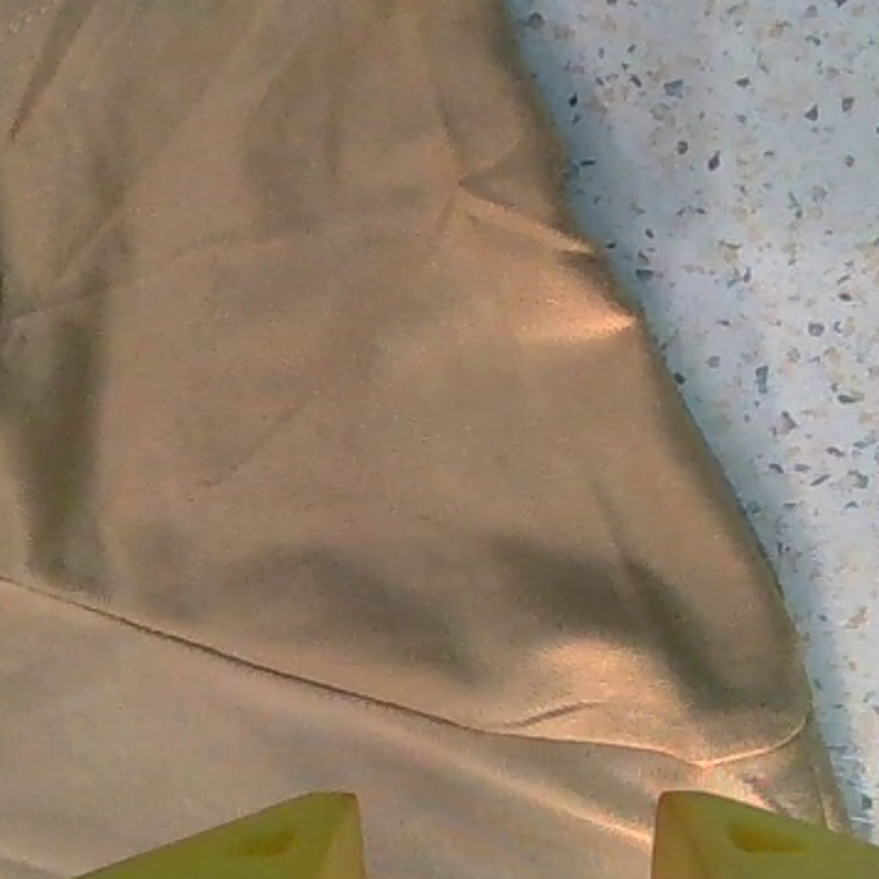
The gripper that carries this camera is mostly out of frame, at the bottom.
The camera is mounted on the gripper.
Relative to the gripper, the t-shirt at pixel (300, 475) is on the left.
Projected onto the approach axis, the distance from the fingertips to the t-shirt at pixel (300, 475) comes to 9.4 cm.
